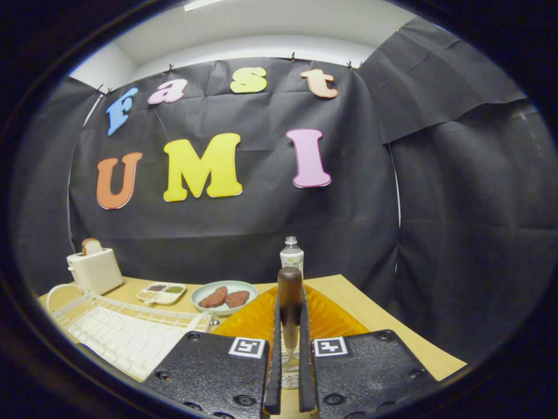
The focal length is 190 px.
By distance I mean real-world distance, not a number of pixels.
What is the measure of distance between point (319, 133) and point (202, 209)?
0.633 m

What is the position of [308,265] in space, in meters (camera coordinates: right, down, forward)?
(0.124, 0.271, 0.752)

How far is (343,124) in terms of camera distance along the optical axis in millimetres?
787

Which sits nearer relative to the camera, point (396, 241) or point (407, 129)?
point (407, 129)

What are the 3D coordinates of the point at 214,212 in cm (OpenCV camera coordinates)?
(-25.8, 1.1, 72.3)

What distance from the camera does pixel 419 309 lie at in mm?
527

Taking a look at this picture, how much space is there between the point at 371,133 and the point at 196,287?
111.1 centimetres

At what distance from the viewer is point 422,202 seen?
2.006 ft

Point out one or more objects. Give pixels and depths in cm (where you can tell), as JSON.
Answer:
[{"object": "spoon", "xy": [289, 288]}, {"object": "clear bottle", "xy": [292, 255]}, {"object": "wooden table", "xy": [414, 343]}, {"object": "orange ribbed plate", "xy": [332, 320]}, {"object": "small divided condiment tray", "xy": [162, 292], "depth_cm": 47.8}, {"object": "white dish rack", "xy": [117, 331]}]

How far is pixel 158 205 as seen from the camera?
0.685 meters

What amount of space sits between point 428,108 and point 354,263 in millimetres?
861

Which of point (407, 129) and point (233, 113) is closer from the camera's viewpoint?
point (407, 129)

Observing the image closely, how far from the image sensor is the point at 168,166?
0.703 meters

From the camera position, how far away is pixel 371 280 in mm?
762

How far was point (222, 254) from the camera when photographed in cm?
71.1

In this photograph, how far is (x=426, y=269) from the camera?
0.557 metres

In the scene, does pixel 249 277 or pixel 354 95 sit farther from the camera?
pixel 354 95

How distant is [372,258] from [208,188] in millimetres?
800
